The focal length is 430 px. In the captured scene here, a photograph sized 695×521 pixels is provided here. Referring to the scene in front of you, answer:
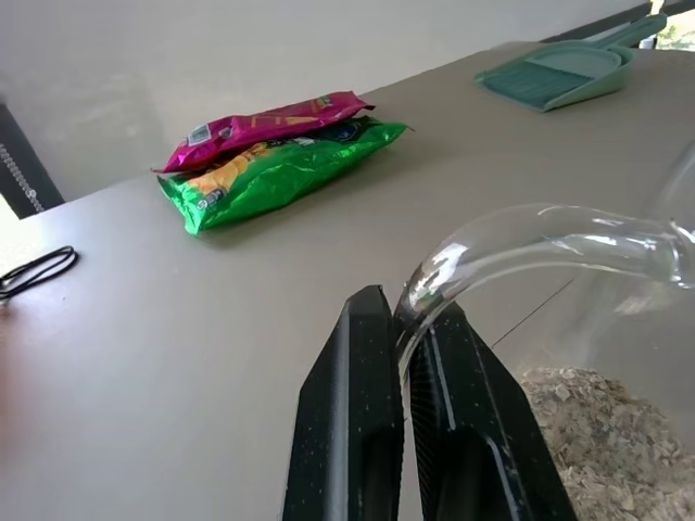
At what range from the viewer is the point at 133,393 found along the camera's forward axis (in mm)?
214

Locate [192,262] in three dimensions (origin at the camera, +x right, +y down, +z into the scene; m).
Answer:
(-0.112, 0.000, 0.308)

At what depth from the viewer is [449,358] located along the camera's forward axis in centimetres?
6.8

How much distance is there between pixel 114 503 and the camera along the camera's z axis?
168mm

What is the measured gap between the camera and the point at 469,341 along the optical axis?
72 mm

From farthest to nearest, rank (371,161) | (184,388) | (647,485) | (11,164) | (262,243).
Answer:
1. (11,164)
2. (371,161)
3. (262,243)
4. (184,388)
5. (647,485)

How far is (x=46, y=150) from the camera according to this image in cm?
54.2

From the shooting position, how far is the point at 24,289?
0.32 meters

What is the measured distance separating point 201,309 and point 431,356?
0.719ft

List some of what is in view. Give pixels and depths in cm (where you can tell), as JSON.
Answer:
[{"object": "oatmeal", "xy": [608, 435], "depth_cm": 13.5}, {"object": "clear handle", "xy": [521, 232]}, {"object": "teal scoop", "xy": [559, 74], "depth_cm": 47.7}]

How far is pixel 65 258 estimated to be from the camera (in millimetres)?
338

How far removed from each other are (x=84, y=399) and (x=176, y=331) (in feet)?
0.18

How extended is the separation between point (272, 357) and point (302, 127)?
0.816 ft

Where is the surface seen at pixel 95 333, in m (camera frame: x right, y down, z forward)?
(-0.156, 0.044, 0.260)

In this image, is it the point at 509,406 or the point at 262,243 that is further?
the point at 262,243

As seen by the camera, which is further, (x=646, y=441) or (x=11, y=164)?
(x=11, y=164)

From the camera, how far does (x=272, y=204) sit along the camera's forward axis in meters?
0.35

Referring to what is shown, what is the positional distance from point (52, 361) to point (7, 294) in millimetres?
108
